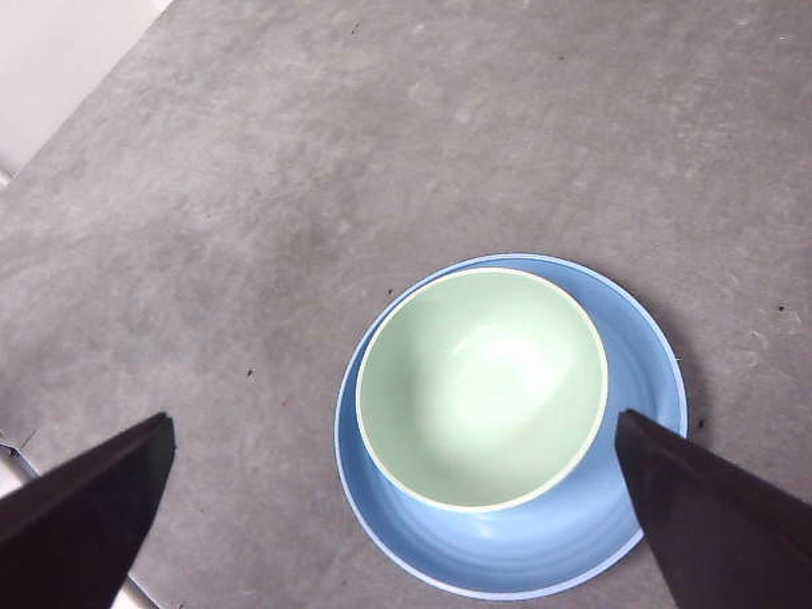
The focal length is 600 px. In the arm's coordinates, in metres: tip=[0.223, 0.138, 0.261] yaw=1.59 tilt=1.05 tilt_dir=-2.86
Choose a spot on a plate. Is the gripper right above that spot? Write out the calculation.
Plate: at (585, 541)
Spot straight below the gripper: (587, 607)
Error right in the picture ≈ 0.006 m
Error up in the picture ≈ 0.029 m
Picture right, in the arm's axes = (cos(yaw), sin(yaw)) = (cos(1.59), sin(1.59)) = (-0.019, 1.000)
Picture up, in the arm's axes = (-sin(yaw), cos(yaw)) = (-1.000, -0.019)
Move = error right × picture right + error up × picture up = 0.006 × (-0.019, 1.000) + 0.029 × (-1.000, -0.019) = (-0.029, 0.005) m
Target = tip + move = (0.223, 0.138) + (-0.029, 0.005) = (0.194, 0.143) m
Distance to move = √((-0.029)² + 0.005²) = 0.029 m
Lined up (within 0.02 m)? 0.029 ≥ 0.02, so no
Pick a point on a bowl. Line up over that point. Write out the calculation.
Bowl: at (480, 387)
Spot straight below the gripper: (587, 607)
Error right in the picture ≈ -0.041 m
Error up in the picture ≈ 0.121 m
Picture right, in the arm's axes = (cos(yaw), sin(yaw)) = (cos(1.59), sin(1.59)) = (-0.019, 1.000)
Picture up, in the arm's axes = (-sin(yaw), cos(yaw)) = (-1.000, -0.019)
Move = error right × picture right + error up × picture up = -0.041 × (-0.019, 1.000) + 0.121 × (-1.000, -0.019) = (-0.120, -0.043) m
Target = tip + move = (0.223, 0.138) + (-0.120, -0.043) = (0.103, 0.095) m
Distance to move = √((-0.120)² + (-0.043)²) = 0.127 m
Lined up before moving (within 0.02 m)? 0.127 ≥ 0.02, so no
